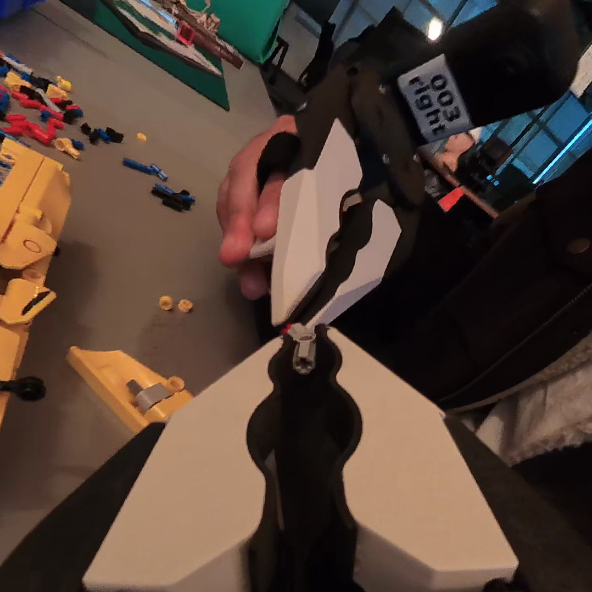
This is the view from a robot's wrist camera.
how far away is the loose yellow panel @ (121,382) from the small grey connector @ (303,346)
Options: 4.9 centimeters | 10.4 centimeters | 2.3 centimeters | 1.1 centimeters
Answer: 10.4 centimeters
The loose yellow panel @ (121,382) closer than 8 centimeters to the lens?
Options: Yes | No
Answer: No
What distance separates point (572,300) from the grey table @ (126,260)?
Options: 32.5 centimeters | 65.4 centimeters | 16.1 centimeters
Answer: 32.5 centimeters
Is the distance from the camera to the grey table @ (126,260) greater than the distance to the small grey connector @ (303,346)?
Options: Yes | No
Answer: Yes
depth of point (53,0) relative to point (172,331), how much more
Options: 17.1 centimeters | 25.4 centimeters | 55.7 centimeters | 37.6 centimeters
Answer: 37.6 centimeters
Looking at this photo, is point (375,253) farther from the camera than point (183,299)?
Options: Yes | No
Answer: No
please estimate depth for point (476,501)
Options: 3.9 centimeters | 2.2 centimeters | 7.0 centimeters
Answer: 7.0 centimeters
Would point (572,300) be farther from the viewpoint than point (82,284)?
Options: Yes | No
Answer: Yes
